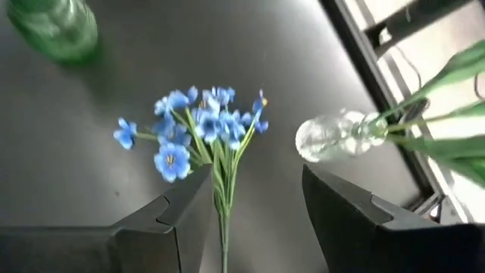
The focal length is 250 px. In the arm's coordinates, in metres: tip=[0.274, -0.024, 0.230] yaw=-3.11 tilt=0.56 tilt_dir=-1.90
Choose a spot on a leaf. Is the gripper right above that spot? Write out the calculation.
Leaf: pixel (470, 144)
Going straight down, the gripper lands at: (212, 173)
Offset right in the picture ≈ 0.129 m
Offset up in the picture ≈ 0.017 m
Picture right, in the arm's axes = (cos(yaw), sin(yaw)) = (cos(-3.11), sin(-3.11)) = (-1.000, -0.032)
Picture up, in the arm's axes = (-sin(yaw), cos(yaw)) = (0.032, -1.000)
Move = offset right · picture right + offset up · picture up = 0.129 · (-1.000, -0.032) + 0.017 · (0.032, -1.000) = (-0.128, -0.021) m
Target = tip + move = (0.274, -0.024) + (-0.128, -0.021) = (0.146, -0.045) m
Length of the move = √((-0.128)² + (-0.021)²) = 0.130 m
Lined up (within 0.02 m)? 0.130 ≥ 0.02, so no
